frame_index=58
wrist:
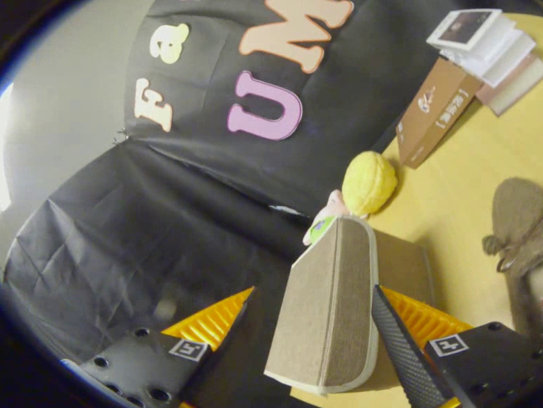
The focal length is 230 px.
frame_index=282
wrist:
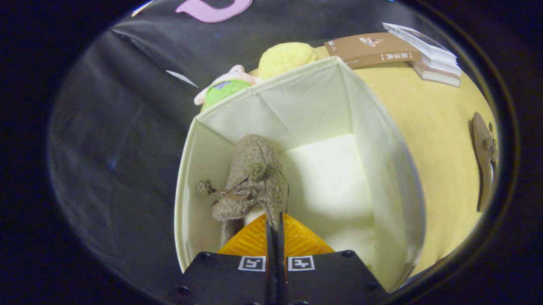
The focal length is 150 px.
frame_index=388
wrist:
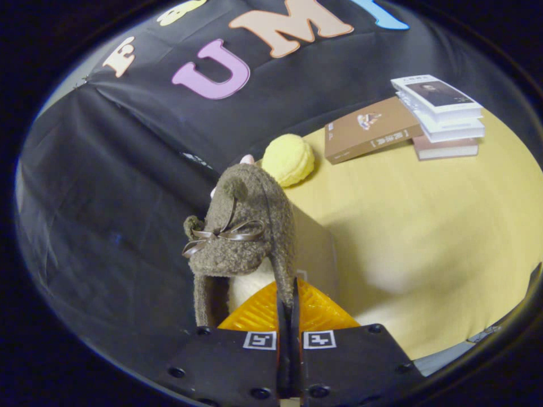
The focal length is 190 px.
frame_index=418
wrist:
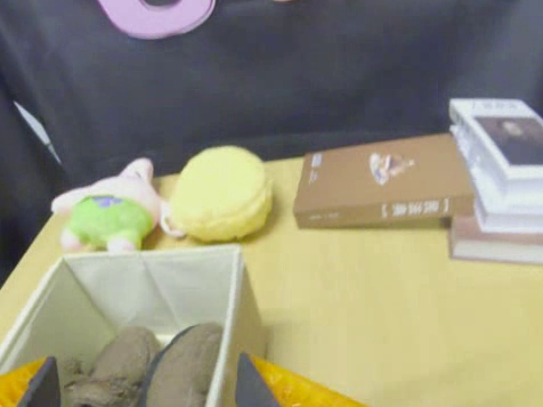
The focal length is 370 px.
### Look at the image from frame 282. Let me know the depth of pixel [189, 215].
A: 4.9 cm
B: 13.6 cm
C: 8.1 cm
B

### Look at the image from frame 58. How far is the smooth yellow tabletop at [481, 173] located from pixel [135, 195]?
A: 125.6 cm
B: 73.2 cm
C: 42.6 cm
A

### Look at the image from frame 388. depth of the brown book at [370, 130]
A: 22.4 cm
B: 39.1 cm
B

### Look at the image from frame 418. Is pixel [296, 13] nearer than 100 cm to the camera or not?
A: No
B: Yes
B

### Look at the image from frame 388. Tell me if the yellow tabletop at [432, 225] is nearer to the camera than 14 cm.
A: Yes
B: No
B

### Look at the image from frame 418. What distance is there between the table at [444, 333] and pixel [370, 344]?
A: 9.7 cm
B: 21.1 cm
A

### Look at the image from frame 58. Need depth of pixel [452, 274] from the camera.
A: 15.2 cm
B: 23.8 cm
B

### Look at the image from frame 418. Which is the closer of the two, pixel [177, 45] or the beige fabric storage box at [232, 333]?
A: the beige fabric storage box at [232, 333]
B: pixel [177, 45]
A

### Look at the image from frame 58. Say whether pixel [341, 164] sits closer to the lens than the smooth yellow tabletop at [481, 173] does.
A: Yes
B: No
B

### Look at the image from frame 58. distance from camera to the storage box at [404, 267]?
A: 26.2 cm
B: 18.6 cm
A

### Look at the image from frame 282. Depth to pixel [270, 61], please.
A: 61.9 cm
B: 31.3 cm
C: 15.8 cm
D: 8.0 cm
B

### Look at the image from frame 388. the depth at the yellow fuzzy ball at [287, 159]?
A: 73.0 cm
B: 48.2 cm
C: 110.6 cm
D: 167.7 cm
B

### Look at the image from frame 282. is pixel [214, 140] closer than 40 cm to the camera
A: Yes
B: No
A

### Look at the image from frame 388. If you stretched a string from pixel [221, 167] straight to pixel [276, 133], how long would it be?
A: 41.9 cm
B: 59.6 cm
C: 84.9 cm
A

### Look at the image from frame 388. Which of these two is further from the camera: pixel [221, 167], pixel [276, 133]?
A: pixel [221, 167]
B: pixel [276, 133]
A

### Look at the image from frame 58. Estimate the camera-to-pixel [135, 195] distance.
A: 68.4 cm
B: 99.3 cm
B

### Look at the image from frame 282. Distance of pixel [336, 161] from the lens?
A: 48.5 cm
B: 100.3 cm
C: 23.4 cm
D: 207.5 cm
C

